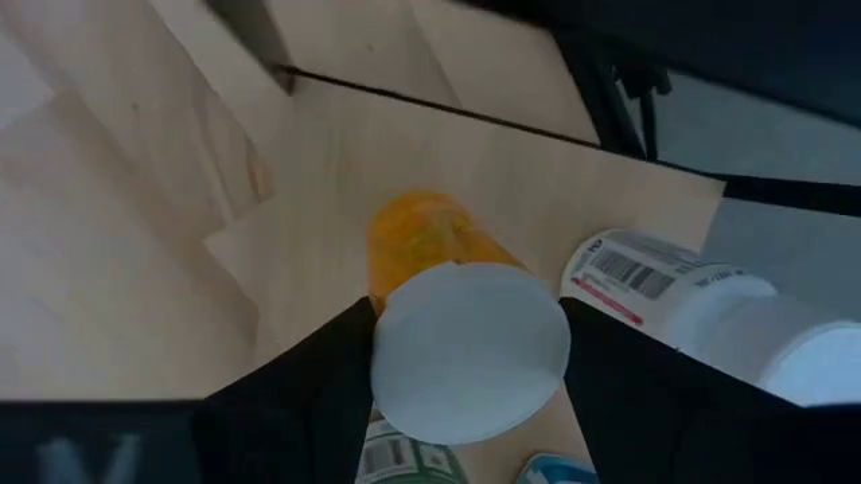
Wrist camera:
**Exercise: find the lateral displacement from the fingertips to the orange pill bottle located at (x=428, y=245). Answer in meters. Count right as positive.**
-0.01

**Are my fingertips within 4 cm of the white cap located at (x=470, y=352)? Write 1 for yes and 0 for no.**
1

